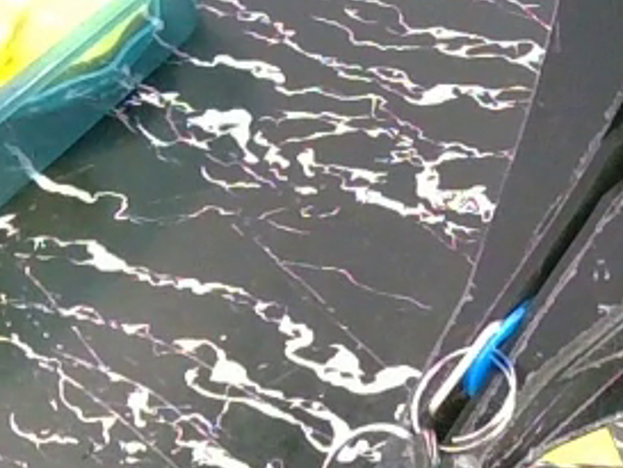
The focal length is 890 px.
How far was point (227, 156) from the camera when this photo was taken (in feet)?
1.916

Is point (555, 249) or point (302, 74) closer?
point (555, 249)

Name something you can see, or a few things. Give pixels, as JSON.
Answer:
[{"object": "small split ring", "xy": [473, 400]}]

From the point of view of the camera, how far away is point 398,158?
0.573 m

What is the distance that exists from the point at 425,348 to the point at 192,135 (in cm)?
21.6

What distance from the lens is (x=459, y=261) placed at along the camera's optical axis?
517 millimetres

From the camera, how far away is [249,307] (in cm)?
50.9

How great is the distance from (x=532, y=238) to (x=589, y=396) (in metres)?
0.038

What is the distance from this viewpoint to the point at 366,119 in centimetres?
59.6

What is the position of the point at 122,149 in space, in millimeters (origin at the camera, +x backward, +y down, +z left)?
(-593, -50, 115)

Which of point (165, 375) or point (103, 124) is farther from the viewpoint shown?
point (103, 124)

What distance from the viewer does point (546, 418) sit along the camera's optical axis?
0.505ft

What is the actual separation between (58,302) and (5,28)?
0.168 meters

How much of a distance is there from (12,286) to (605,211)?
44.8cm

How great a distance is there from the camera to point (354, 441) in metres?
0.450

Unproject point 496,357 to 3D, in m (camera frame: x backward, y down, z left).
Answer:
(-0.144, 0.020, -0.031)

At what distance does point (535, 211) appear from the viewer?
14.2 centimetres

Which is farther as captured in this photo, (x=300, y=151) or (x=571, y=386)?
(x=300, y=151)
